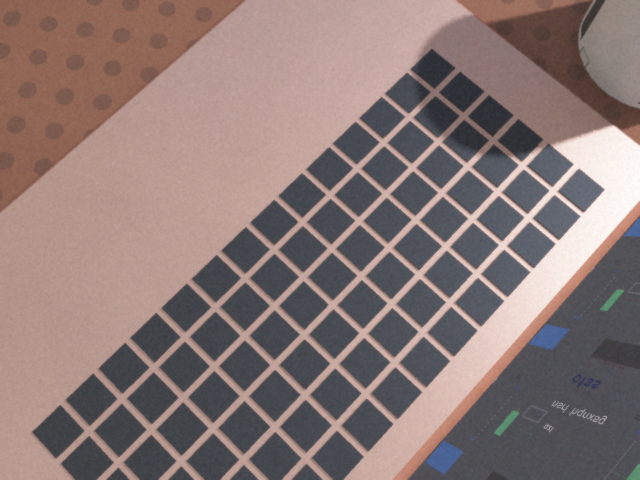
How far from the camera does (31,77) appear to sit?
1.285 ft

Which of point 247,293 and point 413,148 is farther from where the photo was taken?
point 413,148

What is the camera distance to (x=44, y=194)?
1.180ft

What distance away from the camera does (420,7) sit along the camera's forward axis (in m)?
0.39

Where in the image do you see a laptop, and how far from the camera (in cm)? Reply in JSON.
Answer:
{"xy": [330, 265], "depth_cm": 34.9}

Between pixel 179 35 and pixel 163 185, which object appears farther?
pixel 179 35

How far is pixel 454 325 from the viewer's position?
341mm

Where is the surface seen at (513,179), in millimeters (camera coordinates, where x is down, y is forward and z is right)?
(-29, 364, 94)

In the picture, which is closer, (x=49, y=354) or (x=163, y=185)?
(x=49, y=354)

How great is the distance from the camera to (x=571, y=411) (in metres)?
0.28

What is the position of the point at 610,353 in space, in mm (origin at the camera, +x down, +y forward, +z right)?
(43, 287, 111)

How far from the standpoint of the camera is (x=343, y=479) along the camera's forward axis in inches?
12.64

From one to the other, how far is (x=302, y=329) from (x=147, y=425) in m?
0.08

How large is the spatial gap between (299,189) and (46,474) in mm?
169

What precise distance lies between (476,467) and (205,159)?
18.8 cm

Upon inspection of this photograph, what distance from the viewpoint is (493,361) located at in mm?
338

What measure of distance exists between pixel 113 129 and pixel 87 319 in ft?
0.31

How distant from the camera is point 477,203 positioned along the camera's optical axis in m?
0.36
